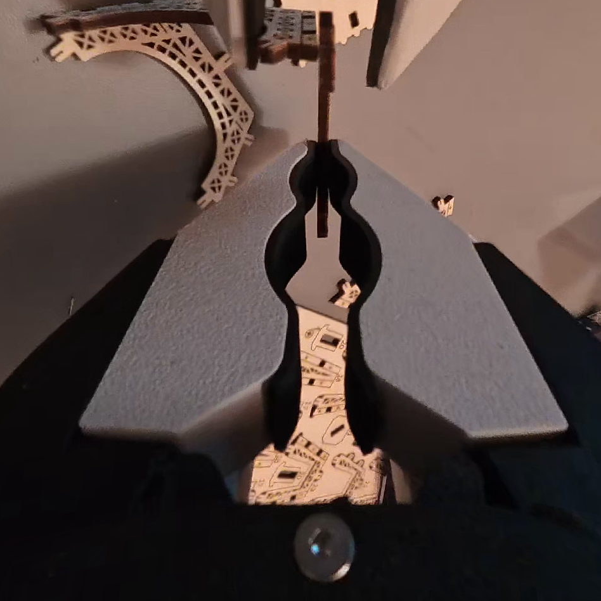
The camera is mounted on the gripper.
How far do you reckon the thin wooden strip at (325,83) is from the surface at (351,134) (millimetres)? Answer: Around 67 millimetres, point to point.
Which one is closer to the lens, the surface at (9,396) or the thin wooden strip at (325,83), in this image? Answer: Should be the surface at (9,396).
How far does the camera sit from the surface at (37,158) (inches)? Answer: Close to 4.8 inches.
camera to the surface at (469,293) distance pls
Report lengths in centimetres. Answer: Looks like 8.4 centimetres.
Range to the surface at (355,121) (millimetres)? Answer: Roughly 167 millimetres from the viewpoint.
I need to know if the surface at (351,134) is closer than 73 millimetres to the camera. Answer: Nope.
